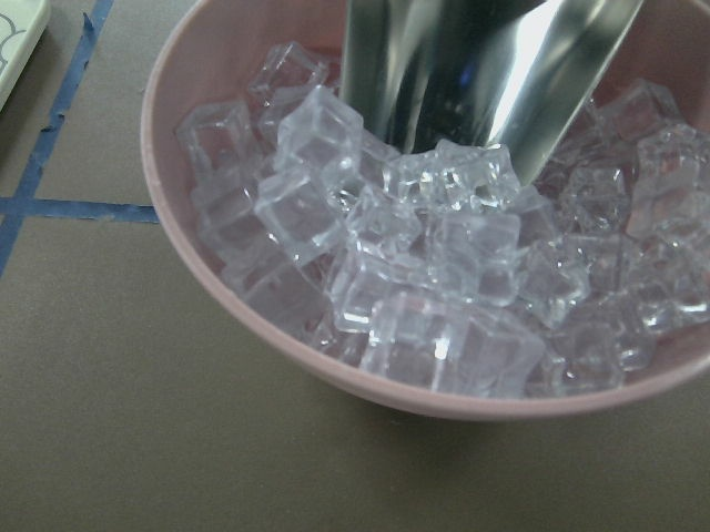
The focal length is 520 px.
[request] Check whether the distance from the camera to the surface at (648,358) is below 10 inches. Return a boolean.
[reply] True
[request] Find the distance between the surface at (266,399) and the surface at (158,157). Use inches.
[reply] 4.3 inches
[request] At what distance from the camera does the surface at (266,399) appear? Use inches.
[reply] 8.4 inches
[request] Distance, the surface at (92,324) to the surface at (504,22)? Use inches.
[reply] 7.9 inches
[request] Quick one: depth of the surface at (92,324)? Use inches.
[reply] 8.9 inches
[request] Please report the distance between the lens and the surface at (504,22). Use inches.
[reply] 6.2 inches
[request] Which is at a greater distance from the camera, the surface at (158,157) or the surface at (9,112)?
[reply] The surface at (9,112)
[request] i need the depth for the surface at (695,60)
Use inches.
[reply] 7.4 inches
